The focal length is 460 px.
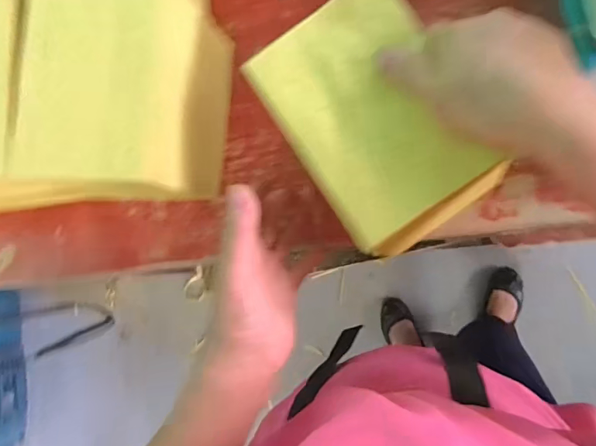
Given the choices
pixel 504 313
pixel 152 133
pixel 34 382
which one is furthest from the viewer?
pixel 34 382

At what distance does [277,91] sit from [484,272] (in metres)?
1.037

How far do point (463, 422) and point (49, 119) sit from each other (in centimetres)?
36.1

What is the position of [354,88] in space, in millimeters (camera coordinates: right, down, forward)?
(40, -93, 314)

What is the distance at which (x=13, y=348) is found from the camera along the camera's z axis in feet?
3.913

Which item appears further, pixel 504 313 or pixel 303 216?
pixel 504 313

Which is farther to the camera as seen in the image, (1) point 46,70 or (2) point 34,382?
(2) point 34,382

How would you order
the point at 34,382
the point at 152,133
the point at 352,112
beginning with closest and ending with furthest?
the point at 352,112
the point at 152,133
the point at 34,382

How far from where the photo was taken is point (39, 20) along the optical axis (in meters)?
0.382

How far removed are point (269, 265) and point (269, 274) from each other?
11 millimetres

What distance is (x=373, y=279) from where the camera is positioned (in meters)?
1.283

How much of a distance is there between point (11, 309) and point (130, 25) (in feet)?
3.432

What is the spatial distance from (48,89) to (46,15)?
6.4cm

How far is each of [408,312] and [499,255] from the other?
11.46 inches

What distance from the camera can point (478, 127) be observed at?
0.876 ft

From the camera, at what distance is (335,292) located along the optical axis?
128.2cm

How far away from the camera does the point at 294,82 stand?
324 millimetres

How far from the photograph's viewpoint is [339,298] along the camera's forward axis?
1277mm

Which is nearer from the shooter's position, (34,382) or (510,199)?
(510,199)

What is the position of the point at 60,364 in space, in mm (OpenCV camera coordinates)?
(-648, 389, 1314)

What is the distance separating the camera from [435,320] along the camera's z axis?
48.15 inches

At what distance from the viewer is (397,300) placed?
123.4 centimetres

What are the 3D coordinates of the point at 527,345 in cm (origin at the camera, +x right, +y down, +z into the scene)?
(60.8, 32.6, 115.8)
